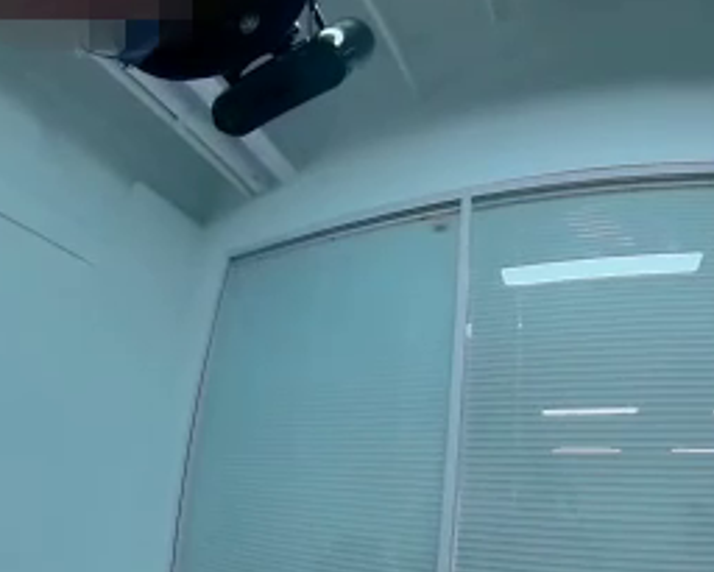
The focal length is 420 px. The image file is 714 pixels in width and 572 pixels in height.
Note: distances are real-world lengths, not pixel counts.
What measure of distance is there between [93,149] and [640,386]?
7.049 feet

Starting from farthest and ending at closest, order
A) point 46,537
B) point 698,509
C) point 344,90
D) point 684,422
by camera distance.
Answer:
point 344,90
point 46,537
point 684,422
point 698,509

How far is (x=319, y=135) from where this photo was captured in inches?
80.66

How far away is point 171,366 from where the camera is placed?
1739 millimetres

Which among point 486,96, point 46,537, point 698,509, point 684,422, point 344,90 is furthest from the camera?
point 344,90

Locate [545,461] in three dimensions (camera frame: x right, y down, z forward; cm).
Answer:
(45.7, 40.3, 88.6)

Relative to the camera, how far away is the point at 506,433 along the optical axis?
970 mm

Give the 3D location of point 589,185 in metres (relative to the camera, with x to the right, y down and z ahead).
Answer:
(0.690, -0.342, 1.227)

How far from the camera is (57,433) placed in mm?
1270

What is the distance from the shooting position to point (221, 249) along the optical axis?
1972 mm

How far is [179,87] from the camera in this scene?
1.635 m

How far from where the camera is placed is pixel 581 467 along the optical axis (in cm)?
83.6

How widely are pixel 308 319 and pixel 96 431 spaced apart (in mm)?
888

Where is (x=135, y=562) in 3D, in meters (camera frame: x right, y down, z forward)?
(-0.874, 0.954, 1.262)

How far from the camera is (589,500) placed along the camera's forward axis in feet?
2.580

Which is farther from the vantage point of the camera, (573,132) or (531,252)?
(573,132)

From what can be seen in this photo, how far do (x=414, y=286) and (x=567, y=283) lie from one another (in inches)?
18.38

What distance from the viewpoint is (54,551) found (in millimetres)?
1087

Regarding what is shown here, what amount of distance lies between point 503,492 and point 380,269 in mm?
833

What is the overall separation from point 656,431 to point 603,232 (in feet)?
1.928

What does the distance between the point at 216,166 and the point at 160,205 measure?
0.331 m

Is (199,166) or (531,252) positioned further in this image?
(199,166)

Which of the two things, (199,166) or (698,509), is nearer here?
(698,509)
